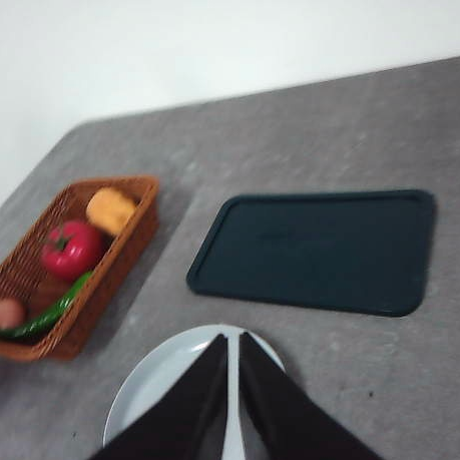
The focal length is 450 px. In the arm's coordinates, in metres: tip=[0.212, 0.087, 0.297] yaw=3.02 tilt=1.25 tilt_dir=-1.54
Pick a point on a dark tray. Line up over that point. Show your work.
Dark tray: at (325, 251)
Going straight down, the gripper lands: below the picture
Error right in the picture ≈ -0.001 m
Error up in the picture ≈ 0.292 m
Picture right, in the arm's axes = (cos(yaw), sin(yaw)) = (cos(3.02), sin(3.02)) = (-0.993, 0.121)
Picture up, in the arm's axes = (-sin(yaw), cos(yaw)) = (-0.121, -0.993)
Move = error right · picture right + error up · picture up = -0.001 · (-0.993, 0.121) + 0.292 · (-0.121, -0.993) = (-0.034, -0.290) m
Target = tip + move = (0.212, 0.087) + (-0.034, -0.290) = (0.178, -0.203) m
Distance to move = √((-0.034)² + (-0.290)²) = 0.292 m
Already lined up (within 0.02 m)? 0.292 ≥ 0.02, so no
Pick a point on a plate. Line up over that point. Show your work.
Plate: at (159, 370)
Going straight down, the gripper lands: below the picture
Error right in the picture ≈ -0.197 m
Error up in the picture ≈ 0.194 m
Picture right, in the arm's axes = (cos(yaw), sin(yaw)) = (cos(3.02), sin(3.02)) = (-0.993, 0.121)
Picture up, in the arm's axes = (-sin(yaw), cos(yaw)) = (-0.121, -0.993)
Move = error right · picture right + error up · picture up = -0.197 · (-0.993, 0.121) + 0.194 · (-0.121, -0.993) = (0.172, -0.216) m
Target = tip + move = (0.212, 0.087) + (0.172, -0.216) = (0.384, -0.129) m
Distance to move = √(0.172² + (-0.216)²) = 0.276 m
Already lined up (within 0.02 m)? 0.276 ≥ 0.02, so no
